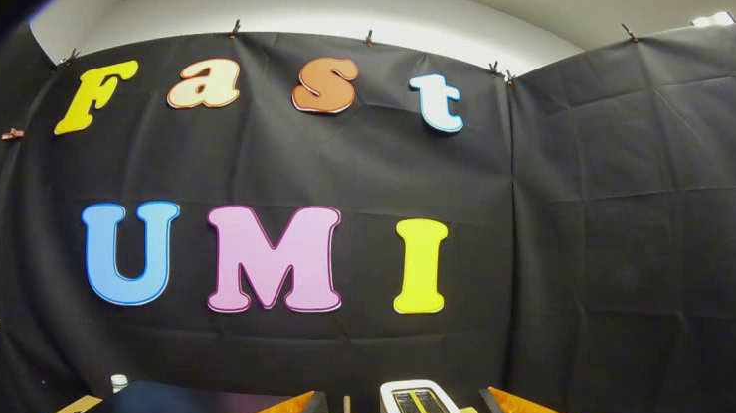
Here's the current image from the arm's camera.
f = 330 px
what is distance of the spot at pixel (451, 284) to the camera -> ~93.2 cm
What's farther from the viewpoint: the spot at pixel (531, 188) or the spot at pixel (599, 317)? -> the spot at pixel (531, 188)
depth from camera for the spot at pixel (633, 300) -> ~59.3 cm
